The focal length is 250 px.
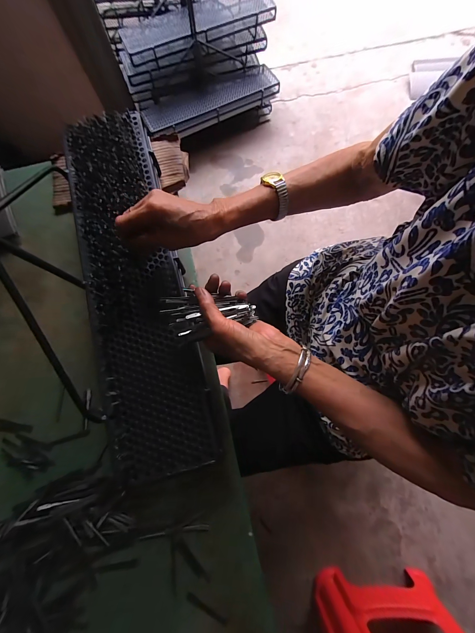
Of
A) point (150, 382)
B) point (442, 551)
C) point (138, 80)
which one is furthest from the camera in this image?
point (138, 80)

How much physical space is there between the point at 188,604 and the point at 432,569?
1.006 meters

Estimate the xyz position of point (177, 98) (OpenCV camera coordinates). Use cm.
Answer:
(-29.6, -107.8, 124.7)

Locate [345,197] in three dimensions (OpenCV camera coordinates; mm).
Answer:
(159, -176, 373)

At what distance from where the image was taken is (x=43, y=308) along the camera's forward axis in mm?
461

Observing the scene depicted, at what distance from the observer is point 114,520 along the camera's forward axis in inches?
14.68

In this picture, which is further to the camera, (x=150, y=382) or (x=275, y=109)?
(x=275, y=109)

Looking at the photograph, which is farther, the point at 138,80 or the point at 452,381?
the point at 138,80

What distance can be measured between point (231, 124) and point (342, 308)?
125.3 cm

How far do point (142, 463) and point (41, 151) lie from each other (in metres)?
1.530

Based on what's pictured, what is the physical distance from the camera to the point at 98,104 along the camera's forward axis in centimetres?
113.6

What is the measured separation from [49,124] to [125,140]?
1116mm

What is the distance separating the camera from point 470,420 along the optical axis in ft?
0.668

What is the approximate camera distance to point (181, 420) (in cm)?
34.8

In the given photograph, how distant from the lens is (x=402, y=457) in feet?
0.868

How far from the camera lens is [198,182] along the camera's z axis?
1198mm

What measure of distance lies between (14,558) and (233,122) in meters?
1.559

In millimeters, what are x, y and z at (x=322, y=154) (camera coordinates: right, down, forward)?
(421, -803, 1252)

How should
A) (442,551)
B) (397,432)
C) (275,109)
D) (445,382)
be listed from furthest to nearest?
(275,109), (442,551), (397,432), (445,382)

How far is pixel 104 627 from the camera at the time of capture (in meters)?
0.338

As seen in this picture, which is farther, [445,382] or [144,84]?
[144,84]

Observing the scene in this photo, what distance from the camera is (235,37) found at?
108.8cm

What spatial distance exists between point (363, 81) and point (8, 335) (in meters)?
1.902
